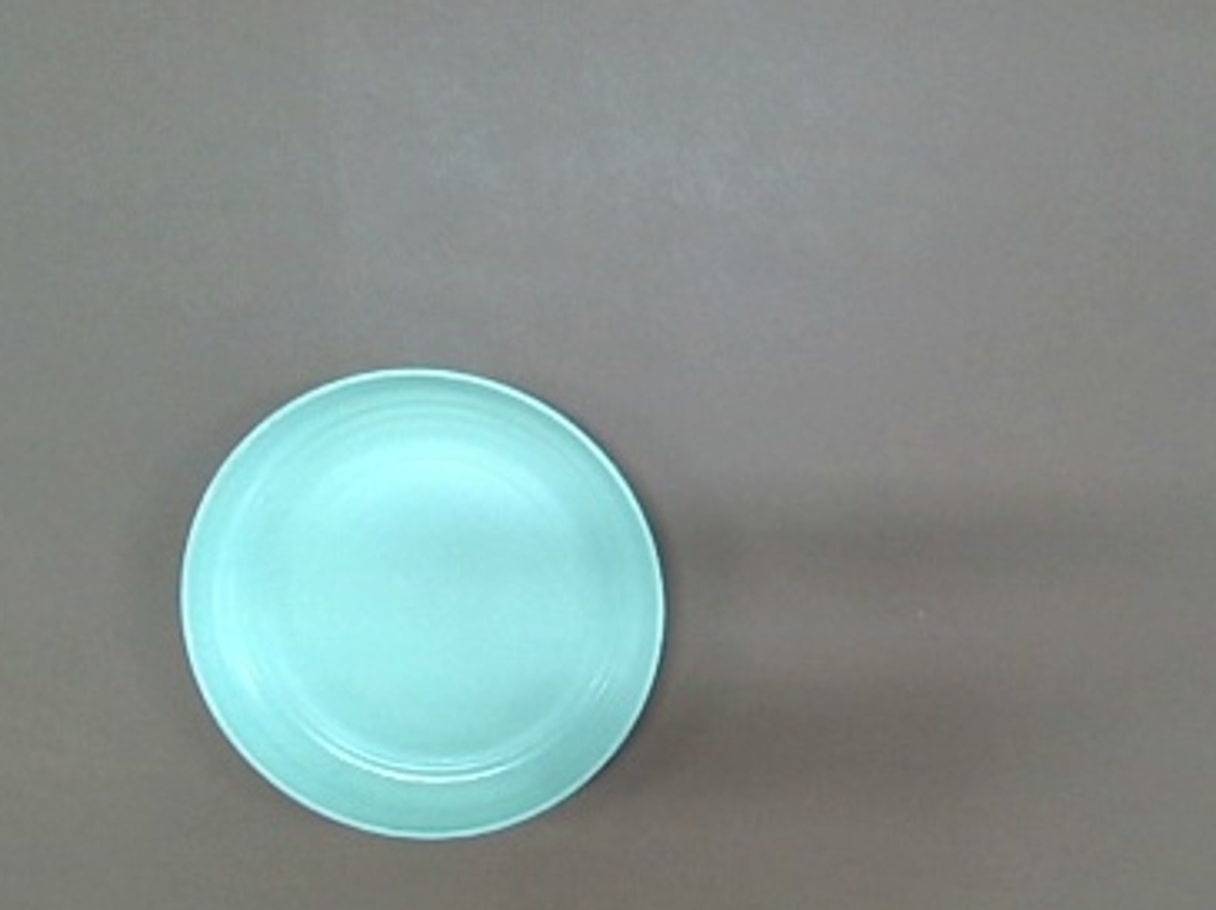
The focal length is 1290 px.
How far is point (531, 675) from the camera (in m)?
0.556
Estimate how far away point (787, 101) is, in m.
0.524
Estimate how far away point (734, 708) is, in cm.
56.5
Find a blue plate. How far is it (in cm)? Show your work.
Pixel: (424, 595)
Endpoints: (209, 497), (638, 711)
Span in the image = sqrt((638 - 209)^2 + (711 - 497)^2) = 479 px
Physical span: about 19.6 cm
Distance = focal length * physical span / span in the image = 1290 * 19.6 / 479 = 52.8 cm
